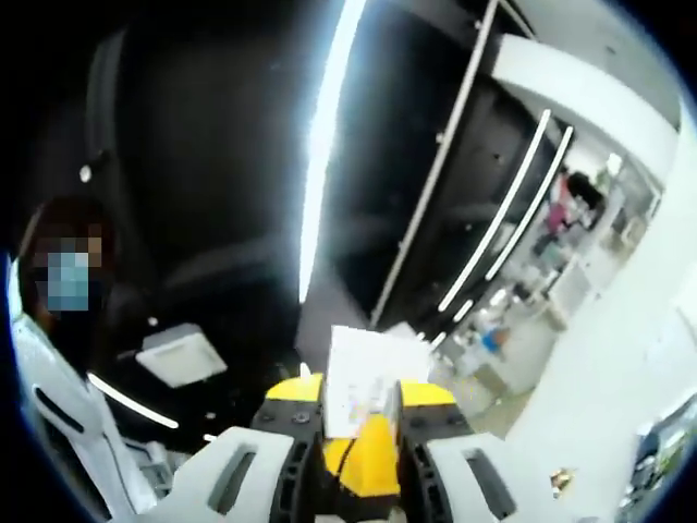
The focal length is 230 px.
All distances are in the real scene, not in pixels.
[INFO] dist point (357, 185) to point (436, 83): 157 cm
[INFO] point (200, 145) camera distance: 137 cm
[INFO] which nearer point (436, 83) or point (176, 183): point (176, 183)
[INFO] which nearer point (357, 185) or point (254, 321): point (357, 185)
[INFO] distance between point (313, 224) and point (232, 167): 95 cm
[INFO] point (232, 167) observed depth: 166 cm
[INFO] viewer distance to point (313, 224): 211 cm
